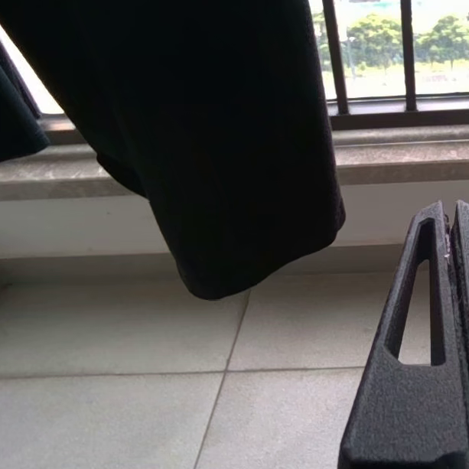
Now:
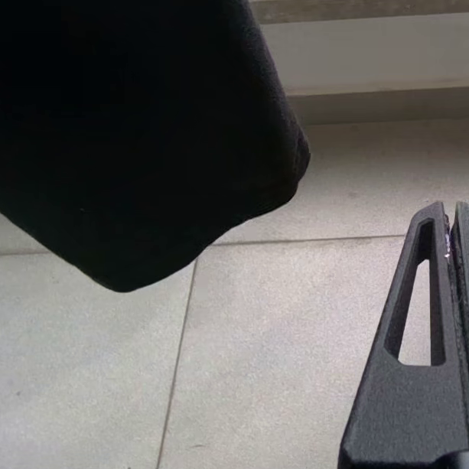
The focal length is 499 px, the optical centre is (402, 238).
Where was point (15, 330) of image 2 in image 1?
[42, 446]
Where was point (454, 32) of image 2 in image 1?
[453, 195]
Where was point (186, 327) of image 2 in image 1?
[204, 444]
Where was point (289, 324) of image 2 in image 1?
[302, 443]
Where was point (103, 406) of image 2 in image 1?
out of view
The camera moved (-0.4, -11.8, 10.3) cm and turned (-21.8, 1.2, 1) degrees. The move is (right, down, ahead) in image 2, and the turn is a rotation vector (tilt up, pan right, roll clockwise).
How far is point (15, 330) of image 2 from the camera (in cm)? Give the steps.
Same point in image 1: (42, 446)
Lens distortion: small
Corrected for the turn = (42, 446) rotated by (21.8, -1.2, -1) degrees = (57, 252)
Shift in y = 252 - 330 = -78 px
Pixels from centre = 252 - 238 = 14 px
Depth = (focal length * move down - pixels from centre * move ahead) / shift = (499 * (-11.8) - 14 * 10.3) / (-78) = (-5888.2 - 144.2) / (-78) = -6032.4 / (-78) = 77.3 cm
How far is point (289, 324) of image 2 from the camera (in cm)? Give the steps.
Same point in image 1: (302, 443)
Lens distortion: small
Corrected for the turn = (302, 443) rotated by (21.8, -1.2, -1) degrees = (301, 245)
Shift in y = 245 - 324 = -79 px
Pixels from centre = 245 - 238 = 7 px
Depth = (focal length * move down - pixels from centre * move ahead) / shift = (499 * (-11.8) - 7 * 10.3) / (-79) = (-5888.2 - 72.1) / (-79) = -5960.3 / (-79) = 75.4 cm
